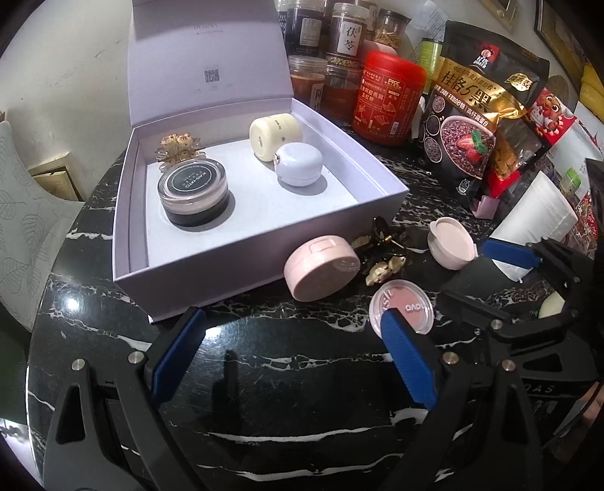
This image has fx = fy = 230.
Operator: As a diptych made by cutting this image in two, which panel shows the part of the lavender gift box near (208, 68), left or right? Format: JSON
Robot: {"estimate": "left"}
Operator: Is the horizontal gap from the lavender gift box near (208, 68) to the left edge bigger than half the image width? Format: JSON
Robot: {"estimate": "no"}
